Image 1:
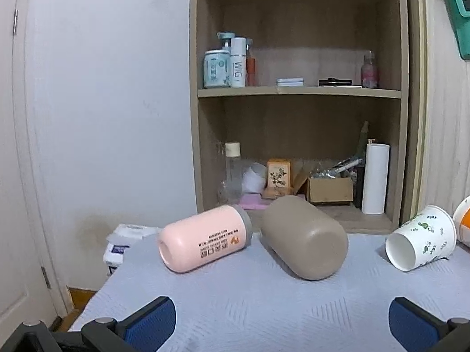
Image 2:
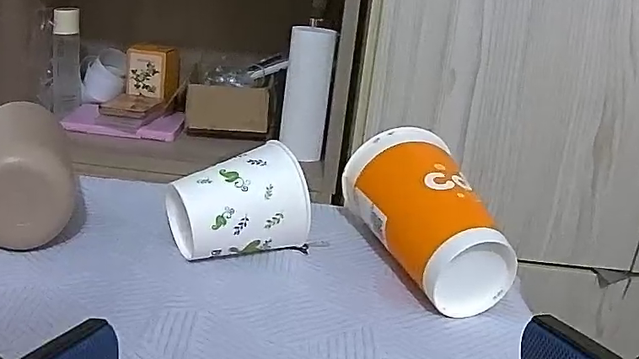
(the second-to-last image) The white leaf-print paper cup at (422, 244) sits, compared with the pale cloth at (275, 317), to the right in the photo.
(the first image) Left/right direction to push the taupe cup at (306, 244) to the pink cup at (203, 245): left.
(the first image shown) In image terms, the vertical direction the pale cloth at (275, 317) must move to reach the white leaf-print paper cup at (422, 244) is up.
